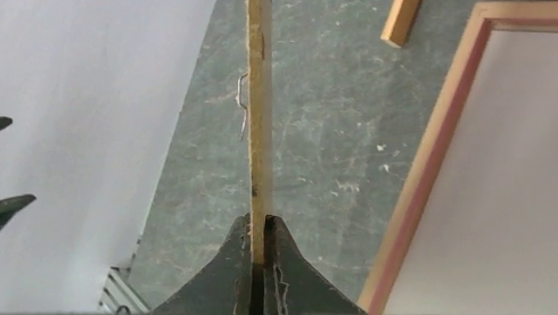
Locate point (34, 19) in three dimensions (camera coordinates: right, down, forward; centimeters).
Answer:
(-41.5, -23.4, 82.7)

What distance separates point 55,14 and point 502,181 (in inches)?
30.06

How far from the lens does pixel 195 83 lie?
907mm

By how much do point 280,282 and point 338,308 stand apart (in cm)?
1.7

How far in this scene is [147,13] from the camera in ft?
3.079

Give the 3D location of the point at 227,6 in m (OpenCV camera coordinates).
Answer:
(-0.093, -0.270, 0.884)

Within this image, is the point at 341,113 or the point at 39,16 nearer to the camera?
the point at 341,113

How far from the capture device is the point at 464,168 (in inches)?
17.66

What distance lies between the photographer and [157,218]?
88.2 cm

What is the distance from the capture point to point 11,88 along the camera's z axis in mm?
825

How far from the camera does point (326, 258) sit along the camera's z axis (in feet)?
1.796

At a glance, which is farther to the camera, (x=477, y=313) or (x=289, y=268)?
(x=477, y=313)

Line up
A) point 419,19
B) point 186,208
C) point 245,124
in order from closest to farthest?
point 419,19 < point 245,124 < point 186,208

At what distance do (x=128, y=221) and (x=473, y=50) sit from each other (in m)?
0.758

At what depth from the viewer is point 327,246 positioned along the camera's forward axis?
21.75 inches

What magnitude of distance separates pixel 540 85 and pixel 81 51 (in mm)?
750

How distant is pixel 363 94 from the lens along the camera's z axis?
57.1cm
